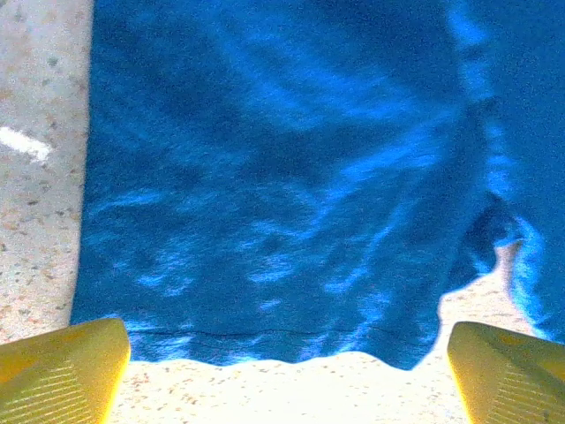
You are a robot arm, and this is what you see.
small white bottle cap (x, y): no small white bottle cap visible
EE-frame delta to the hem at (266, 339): left by 1.0cm, then down by 5.6cm, then forward by 5.0cm
